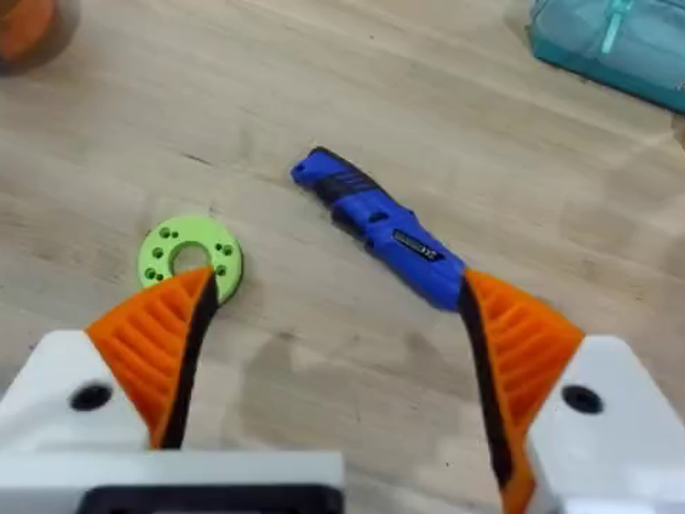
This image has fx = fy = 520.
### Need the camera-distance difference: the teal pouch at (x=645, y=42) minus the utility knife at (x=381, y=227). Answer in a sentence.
The range offset of the teal pouch at (x=645, y=42) beyond the utility knife at (x=381, y=227) is 7.5cm.

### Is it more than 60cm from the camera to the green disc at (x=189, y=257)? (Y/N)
N.

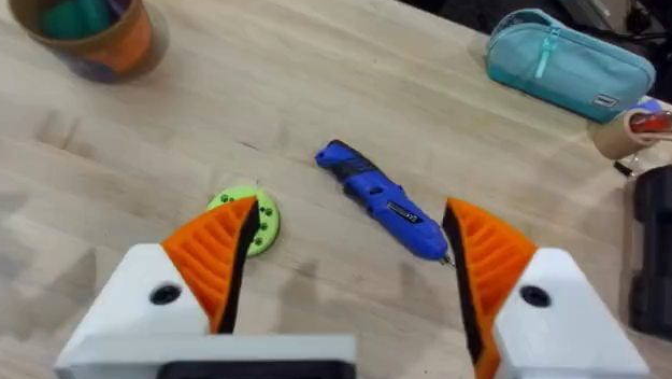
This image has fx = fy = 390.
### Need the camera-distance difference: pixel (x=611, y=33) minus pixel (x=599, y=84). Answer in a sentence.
The range offset of pixel (x=611, y=33) beyond pixel (x=599, y=84) is 114.2cm.

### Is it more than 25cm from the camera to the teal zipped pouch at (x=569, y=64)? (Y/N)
Y.

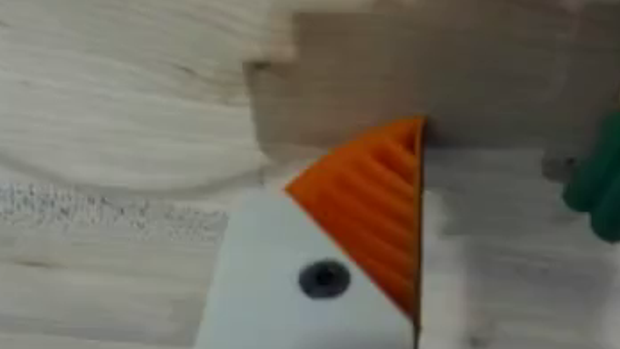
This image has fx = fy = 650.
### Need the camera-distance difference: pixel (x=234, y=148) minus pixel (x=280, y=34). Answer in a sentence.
The range offset of pixel (x=234, y=148) beyond pixel (x=280, y=34) is 2.2cm.

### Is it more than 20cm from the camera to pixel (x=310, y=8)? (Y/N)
N.

